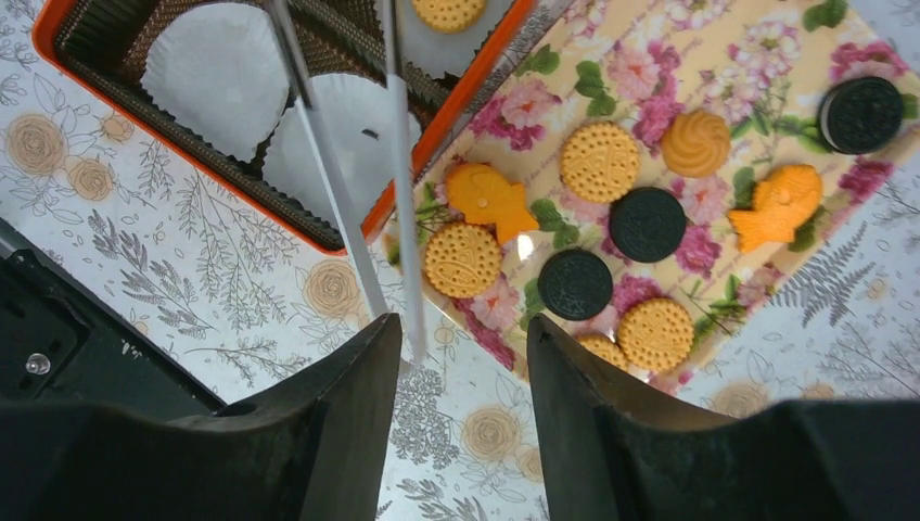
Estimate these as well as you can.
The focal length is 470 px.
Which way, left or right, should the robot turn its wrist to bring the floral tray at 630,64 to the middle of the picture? right
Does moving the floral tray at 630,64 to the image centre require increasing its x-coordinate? no
